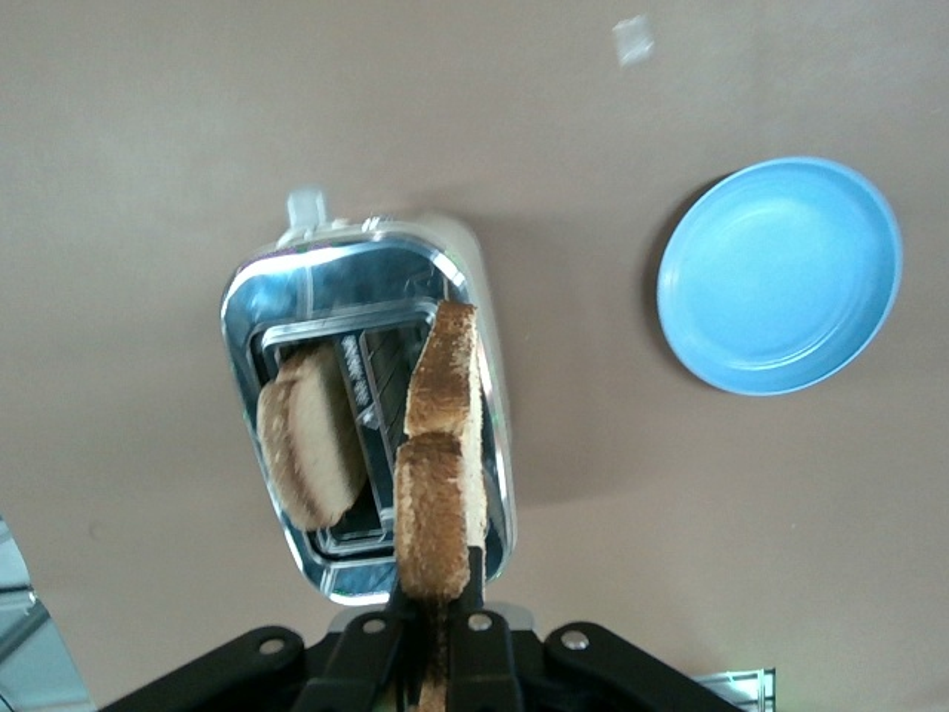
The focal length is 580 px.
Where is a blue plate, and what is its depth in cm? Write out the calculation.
Position in the image: (779, 270)
Opposite edges: (659, 275), (899, 275)
Apparent span = 899 − 659 = 240 px
Physical span ≈ 20.0 cm
Distance = focal length × physical span / apparent span = 580 × 20.0 / 240 = 48.3 cm
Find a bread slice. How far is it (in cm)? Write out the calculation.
Position in the image: (307, 433)
Opposite edges: (288, 359), (330, 526)
Apparent span = √((330 − 288)² + (526 − 359)²) = 172 px
Physical span ≈ 10.1 cm
Distance = focal length × physical span / apparent span = 580 × 10.1 / 172 = 34.1 cm
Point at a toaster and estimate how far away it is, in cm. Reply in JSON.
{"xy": [361, 288], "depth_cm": 32.1}
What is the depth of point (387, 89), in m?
0.460
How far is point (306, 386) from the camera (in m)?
0.325
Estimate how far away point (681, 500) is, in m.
0.567
